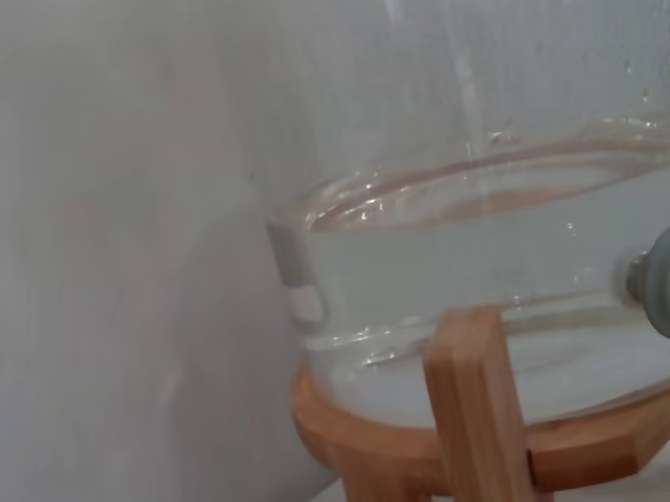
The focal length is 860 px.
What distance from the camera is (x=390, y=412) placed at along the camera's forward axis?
0.256 m

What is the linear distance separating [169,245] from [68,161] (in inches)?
2.33

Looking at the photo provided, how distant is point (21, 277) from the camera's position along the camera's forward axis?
0.332 meters

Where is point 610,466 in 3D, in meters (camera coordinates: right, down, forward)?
(0.071, 0.056, 0.221)

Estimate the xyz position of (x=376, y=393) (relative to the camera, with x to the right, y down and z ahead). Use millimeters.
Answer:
(13, 43, 260)

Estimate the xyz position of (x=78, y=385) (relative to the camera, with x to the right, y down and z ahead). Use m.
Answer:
(-0.104, 0.055, 0.350)

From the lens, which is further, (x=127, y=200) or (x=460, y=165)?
(x=127, y=200)

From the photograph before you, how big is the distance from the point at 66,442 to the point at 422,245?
19.1cm

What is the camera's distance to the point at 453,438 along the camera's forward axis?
0.199 metres

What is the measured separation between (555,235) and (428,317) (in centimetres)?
4.1

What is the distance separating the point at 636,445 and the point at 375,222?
9.1 centimetres

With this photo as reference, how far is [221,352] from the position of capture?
40.3 centimetres

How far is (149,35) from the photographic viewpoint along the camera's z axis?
1.215 feet

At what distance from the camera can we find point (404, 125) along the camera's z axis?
0.241 m

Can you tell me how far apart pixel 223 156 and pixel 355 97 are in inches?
6.42

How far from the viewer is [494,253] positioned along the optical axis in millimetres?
230

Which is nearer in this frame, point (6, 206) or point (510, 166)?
point (510, 166)

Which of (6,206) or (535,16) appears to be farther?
(6,206)

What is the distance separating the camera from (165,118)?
14.87 inches

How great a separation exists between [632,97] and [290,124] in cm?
10.0

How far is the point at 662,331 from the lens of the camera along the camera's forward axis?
23.1 centimetres
